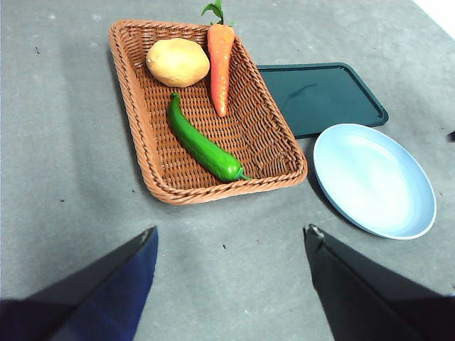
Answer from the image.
How wide does the potato measure? The real width of the potato is roughly 0.085 m.
I'm wondering how far the basket at pixel (142, 135) is from the carrot at pixel (219, 67). A straight line from the carrot to the basket would be 0.175 m long.
Which is closer: the carrot, the basket? In this photo, of the carrot and the basket, the one closer to the camera is the basket.
